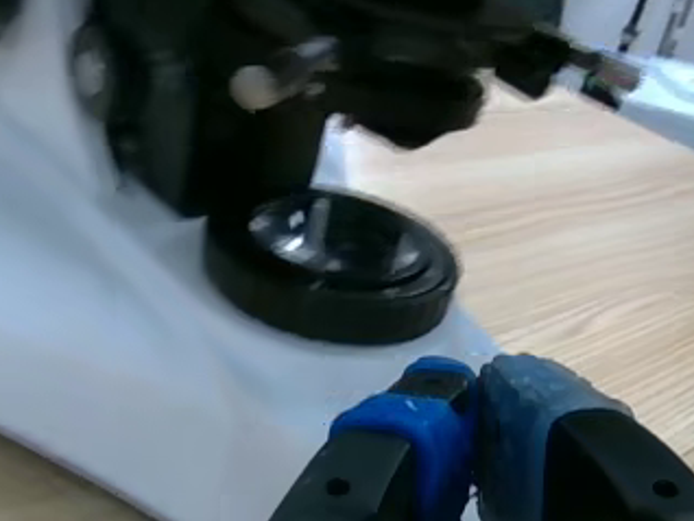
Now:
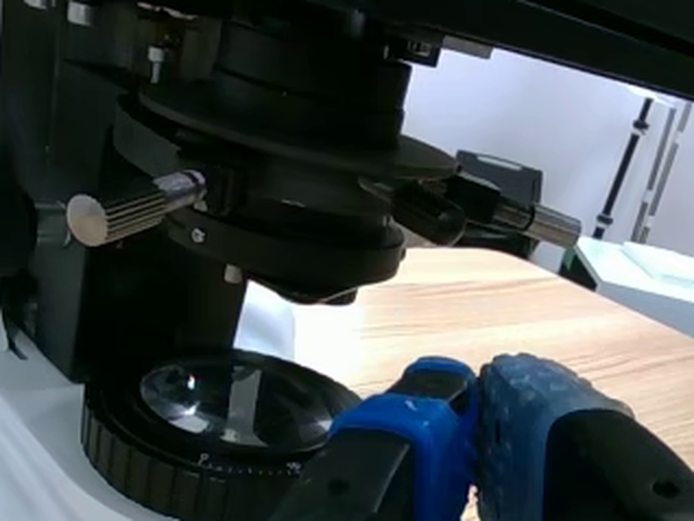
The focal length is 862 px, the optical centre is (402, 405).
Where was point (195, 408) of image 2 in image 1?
[300, 241]
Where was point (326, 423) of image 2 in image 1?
[409, 257]
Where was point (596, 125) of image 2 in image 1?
out of view
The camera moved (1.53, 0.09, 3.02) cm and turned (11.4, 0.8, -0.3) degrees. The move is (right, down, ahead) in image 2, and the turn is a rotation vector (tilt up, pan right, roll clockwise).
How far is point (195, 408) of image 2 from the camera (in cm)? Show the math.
In image 1: (300, 241)
Lens distortion: small
With the camera's turn undone = (300, 241) rotated by (-11.4, -0.8, 0.3) degrees = (290, 414)
Parallax in x = 290 - 195 = 95 px
Pixels from centre = 290 - 402 = -112 px
Depth = (focal length · move right - pixels from centre · move ahead) / parallax = (862 · 1.53 - (-112) · 3.02) / 95 = (1318.86 - (-338.24)) / 95 = 1657.1 / 95 = 17.4 cm
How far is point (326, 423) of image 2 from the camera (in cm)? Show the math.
In image 1: (409, 257)
Lens distortion: small
With the camera's turn undone = (409, 257) rotated by (-11.4, -0.8, 0.3) degrees = (397, 430)
Parallax in x = 397 - 326 = 71 px
Pixels from centre = 397 - 402 = -5 px
Depth = (focal length · move right - pixels from centre · move ahead) / parallax = (862 · 1.53 - (-5) · 3.02) / 71 = (1318.86 - (-15.1)) / 71 = 1333.96 / 71 = 18.8 cm
